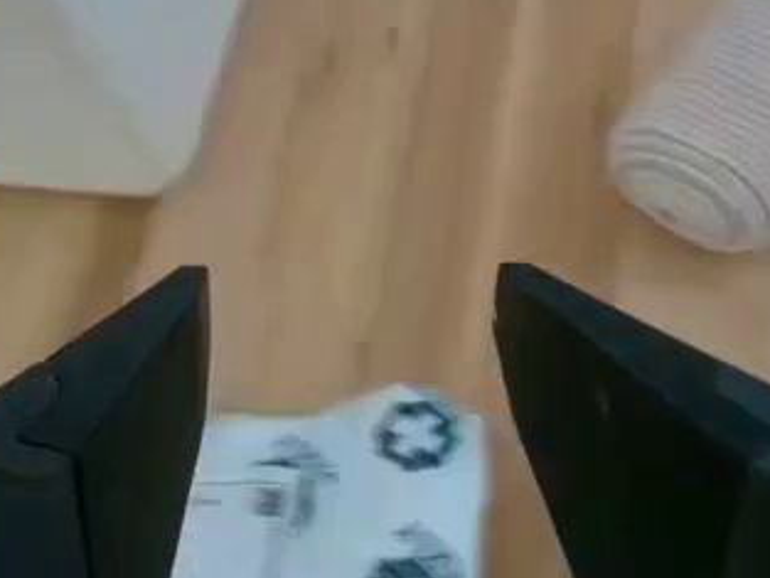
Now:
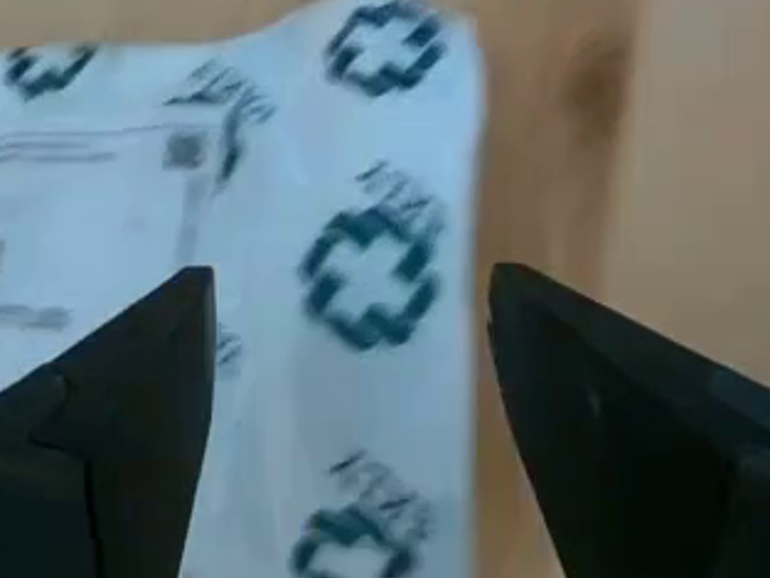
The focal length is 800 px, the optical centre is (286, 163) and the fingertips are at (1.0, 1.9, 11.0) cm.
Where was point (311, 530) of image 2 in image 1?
out of view
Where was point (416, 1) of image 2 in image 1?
[440, 400]
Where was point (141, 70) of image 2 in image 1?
[237, 435]
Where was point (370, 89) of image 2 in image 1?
[406, 465]
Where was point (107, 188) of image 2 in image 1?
[214, 527]
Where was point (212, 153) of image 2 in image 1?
[290, 506]
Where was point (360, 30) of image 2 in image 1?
[400, 421]
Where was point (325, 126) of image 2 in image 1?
[374, 490]
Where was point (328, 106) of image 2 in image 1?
[375, 475]
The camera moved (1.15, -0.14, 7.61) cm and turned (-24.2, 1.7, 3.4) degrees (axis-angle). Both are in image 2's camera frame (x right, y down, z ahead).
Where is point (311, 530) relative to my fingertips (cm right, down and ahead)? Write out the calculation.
Same point in image 1: out of view, so can't triangulate
Depth by eye ≈ 13.0 cm
Right of the camera = (x − centre x) × depth / focal length = (311 − 286) × 13.0 / 800 = 0.4 cm
Down from the camera = (y − centre y) × depth / focal length = (530 − 163) × 13.0 / 800 = 6.0 cm
From the fingertips = (right, down, depth) − fingertips = (0.4, 6.0, 13.0) − (1.0, 1.9, 11.0) = (-0.6, 4.1, 2.0) cm
Between the fingers? no
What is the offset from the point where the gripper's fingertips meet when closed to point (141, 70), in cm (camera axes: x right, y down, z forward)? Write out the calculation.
Same point in image 1: (237, 435)
Lens distortion: small
Corrected for the turn = (237, 435) rotated by (24.2, -1.7, -3.4) degrees = (221, 90)
Parallax in x = 221 − 141 = 80 px
Pixels from centre = 221 − 286 = -65 px
Depth = (focal length × move right − pixels from centre × move ahead) / parallax = (800 × 1.15 − (-65) × 7.61) / 80 = (920 − (-494.65)) / 80 = 1414.65 / 80 = 17.7 cm
Right of the camera = (x − centre x) × depth / focal length = (141 − 286) × 17.7 / 800 = -3.2 cm
Down from the camera = (y − centre y) × depth / focal length = (70 − 163) × 17.7 / 800 = -2.1 cm
From the fingertips = (right, down, depth) − fingertips = (-3.2, -2.1, 17.7) − (1.0, 1.9, 11.0) = (-4.2, -4.0, 6.7) cm
Between the fingers? no
